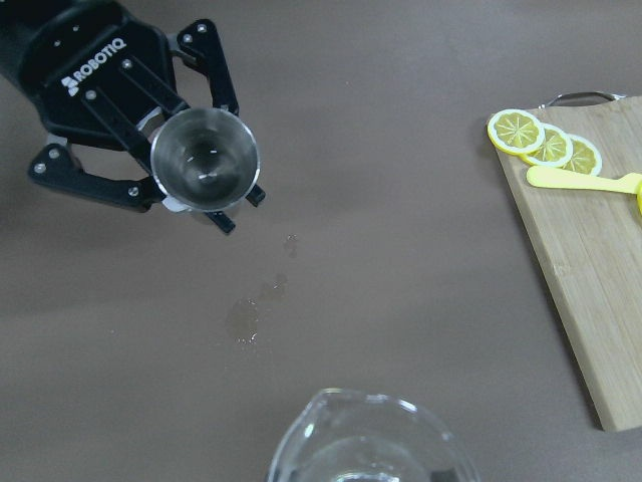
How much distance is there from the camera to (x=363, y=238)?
1.505 ft

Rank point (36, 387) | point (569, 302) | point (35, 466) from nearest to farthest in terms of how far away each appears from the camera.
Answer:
1. point (35, 466)
2. point (36, 387)
3. point (569, 302)

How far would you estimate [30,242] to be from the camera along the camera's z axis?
1.438ft

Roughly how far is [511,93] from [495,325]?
11.06 inches

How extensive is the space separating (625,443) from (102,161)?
555 mm

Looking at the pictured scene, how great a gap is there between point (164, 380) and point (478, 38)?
20.75 inches

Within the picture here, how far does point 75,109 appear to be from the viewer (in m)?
0.25

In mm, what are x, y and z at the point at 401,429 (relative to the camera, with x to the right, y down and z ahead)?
(67, 160, 391)

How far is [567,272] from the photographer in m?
0.44

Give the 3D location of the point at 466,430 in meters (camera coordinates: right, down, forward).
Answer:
(0.123, 0.162, 0.393)

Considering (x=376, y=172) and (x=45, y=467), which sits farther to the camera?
(x=376, y=172)

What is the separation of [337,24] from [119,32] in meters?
0.37

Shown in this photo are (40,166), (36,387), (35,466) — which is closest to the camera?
(40,166)

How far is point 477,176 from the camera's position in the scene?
1.624 feet

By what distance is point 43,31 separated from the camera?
23.1 centimetres

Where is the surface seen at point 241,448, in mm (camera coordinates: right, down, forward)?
(-66, 170, 378)

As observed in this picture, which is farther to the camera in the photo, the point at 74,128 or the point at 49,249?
the point at 49,249

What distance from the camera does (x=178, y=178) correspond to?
0.23m

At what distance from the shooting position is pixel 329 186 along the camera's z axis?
481 mm

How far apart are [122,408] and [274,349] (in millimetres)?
133

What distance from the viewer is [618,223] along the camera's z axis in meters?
0.46

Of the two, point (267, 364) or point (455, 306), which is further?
point (455, 306)

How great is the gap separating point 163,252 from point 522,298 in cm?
34.5
